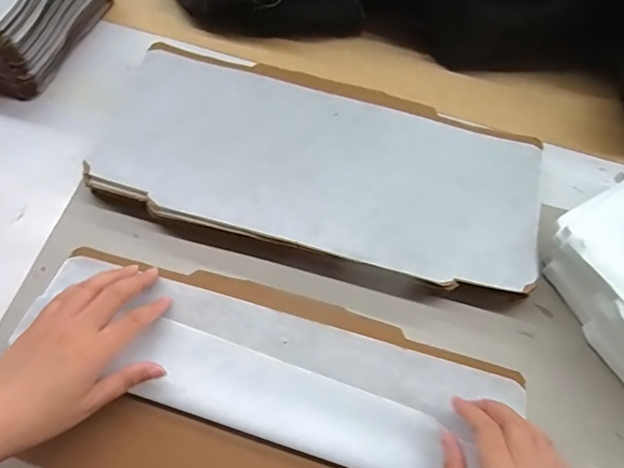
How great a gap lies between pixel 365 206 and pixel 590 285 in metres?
0.210

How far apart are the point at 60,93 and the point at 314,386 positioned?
41.4 cm

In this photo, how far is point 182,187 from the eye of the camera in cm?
45.4

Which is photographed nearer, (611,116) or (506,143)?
(506,143)

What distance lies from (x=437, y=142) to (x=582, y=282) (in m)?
0.185

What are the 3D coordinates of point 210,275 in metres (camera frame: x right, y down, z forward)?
(-0.096, 0.039, 0.443)

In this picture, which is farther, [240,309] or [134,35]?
[134,35]

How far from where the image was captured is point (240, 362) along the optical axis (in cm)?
40.4

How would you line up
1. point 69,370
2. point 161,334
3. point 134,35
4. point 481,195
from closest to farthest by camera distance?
point 69,370 → point 161,334 → point 481,195 → point 134,35

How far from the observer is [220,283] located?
0.441 metres

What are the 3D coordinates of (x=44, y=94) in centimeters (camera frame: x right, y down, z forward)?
(-29.2, -15.2, 51.2)

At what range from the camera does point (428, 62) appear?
56.2cm

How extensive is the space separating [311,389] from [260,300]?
9.4 cm

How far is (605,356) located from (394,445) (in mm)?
210

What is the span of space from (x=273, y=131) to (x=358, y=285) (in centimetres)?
17.9

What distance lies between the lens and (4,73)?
0.481 metres

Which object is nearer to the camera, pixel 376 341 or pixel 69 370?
pixel 69 370

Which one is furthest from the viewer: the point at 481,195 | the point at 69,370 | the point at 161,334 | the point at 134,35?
the point at 134,35

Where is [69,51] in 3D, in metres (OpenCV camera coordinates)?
(-0.273, -0.206, 0.527)

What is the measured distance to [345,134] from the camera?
0.477 m

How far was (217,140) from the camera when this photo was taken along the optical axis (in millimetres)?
473

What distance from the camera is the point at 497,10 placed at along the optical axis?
0.519m

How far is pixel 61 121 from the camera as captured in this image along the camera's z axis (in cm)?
48.9
